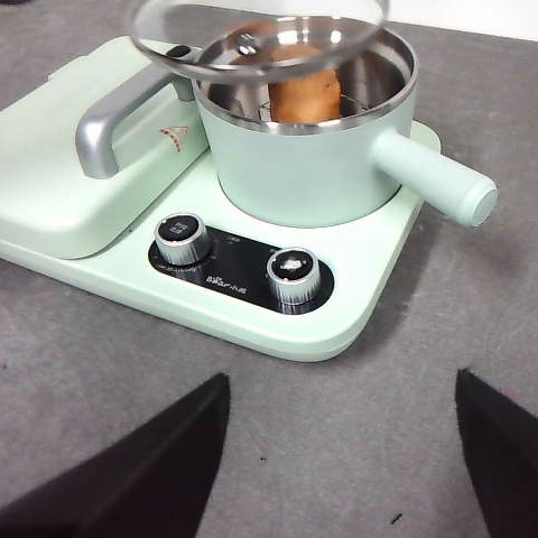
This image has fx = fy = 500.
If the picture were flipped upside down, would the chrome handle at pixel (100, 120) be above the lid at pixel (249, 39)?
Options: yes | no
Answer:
yes
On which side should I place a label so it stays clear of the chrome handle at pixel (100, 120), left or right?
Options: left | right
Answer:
right
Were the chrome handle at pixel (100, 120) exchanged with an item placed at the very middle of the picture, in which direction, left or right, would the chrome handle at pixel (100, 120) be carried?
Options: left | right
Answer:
right
